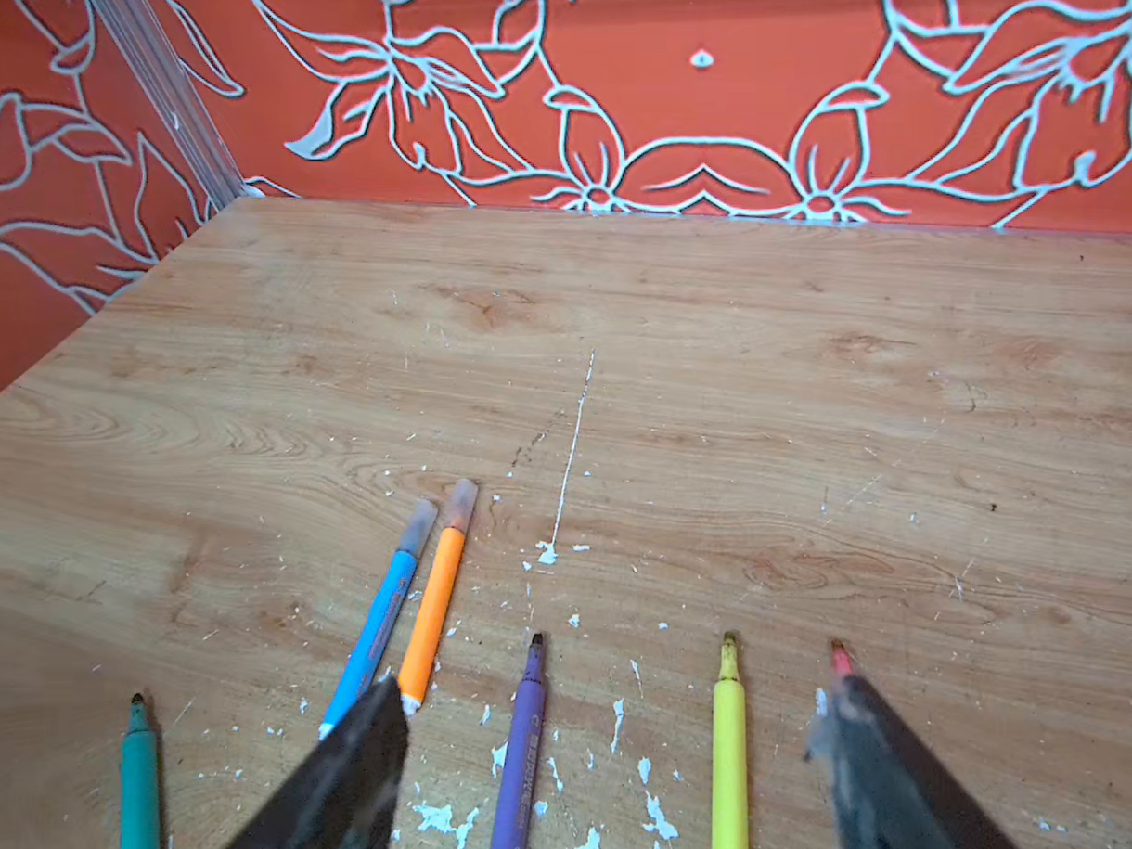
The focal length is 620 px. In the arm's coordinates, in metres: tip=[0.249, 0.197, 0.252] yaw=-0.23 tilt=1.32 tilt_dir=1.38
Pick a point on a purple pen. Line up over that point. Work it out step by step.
Purple pen: pixel (513, 788)
Where the gripper would land: below the image
Error right in the image ≈ -0.083 m
Error up in the image ≈ 0.057 m
Image right, in the arm's axes = (cos(yaw), sin(yaw)) = (cos(-0.23), sin(-0.23)) = (0.974, -0.228)
Image up, in the arm's axes = (-sin(yaw), cos(yaw)) = (0.228, 0.974)
Move = error right × image right + error up × image up = -0.083 × (0.974, -0.228) + 0.057 × (0.228, 0.974) = (-0.068, 0.074) m
New position = tip + move = (0.249, 0.197) + (-0.068, 0.074) = (0.181, 0.271) m
Distance to move = √((-0.068)² + 0.074²) = 0.100 m
Lined up before the move (within 0.02 m)? 0.100 ≥ 0.02, so no
